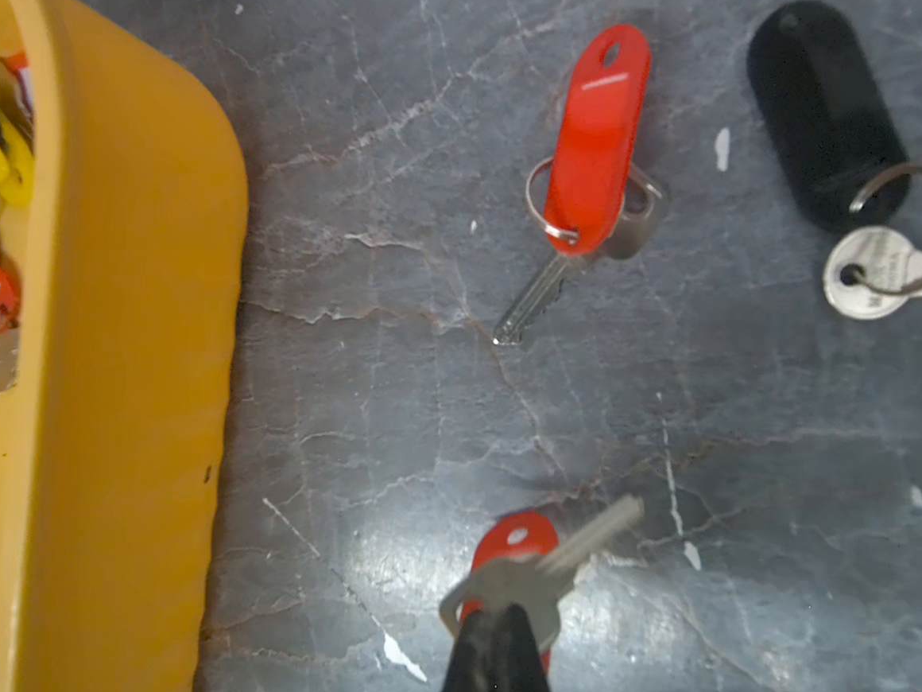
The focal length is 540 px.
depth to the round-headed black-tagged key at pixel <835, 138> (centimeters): 11
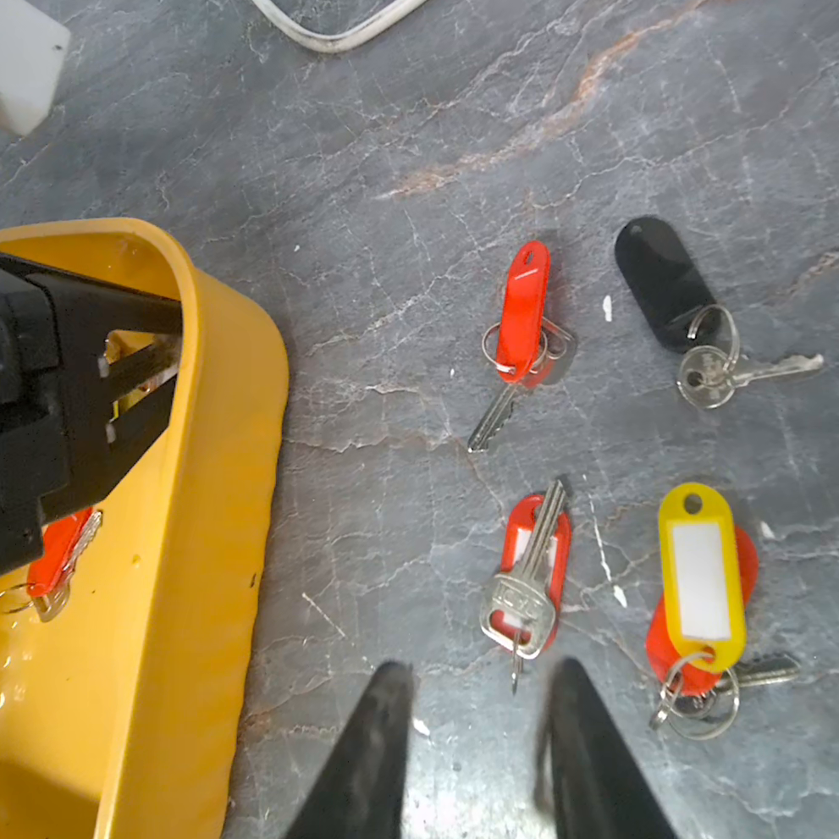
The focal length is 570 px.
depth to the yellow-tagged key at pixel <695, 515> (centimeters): 17
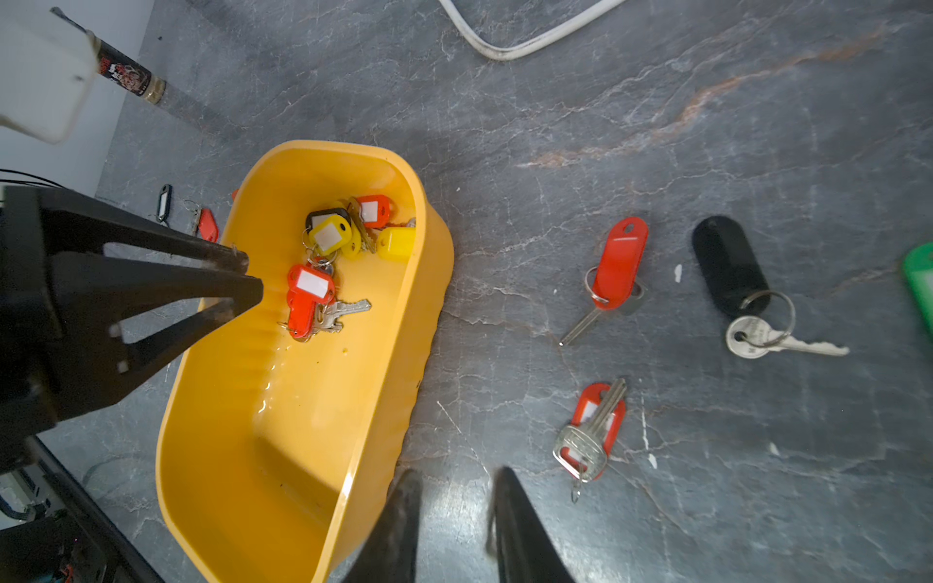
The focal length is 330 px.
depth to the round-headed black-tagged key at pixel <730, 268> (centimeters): 16
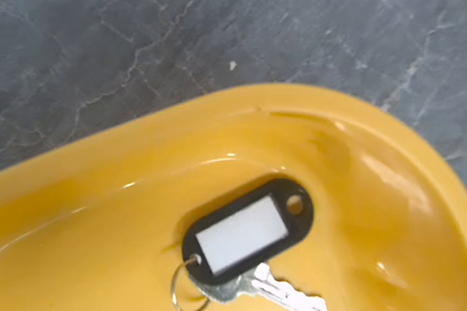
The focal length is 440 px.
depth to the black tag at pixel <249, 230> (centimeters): 15
